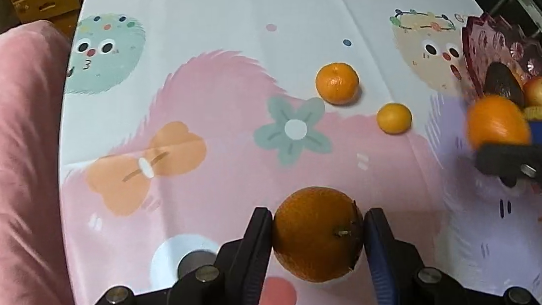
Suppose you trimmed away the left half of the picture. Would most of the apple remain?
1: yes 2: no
1
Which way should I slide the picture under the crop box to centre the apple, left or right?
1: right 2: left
2
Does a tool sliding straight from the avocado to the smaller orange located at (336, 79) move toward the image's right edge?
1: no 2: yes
1
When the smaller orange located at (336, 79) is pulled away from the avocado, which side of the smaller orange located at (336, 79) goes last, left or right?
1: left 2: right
2
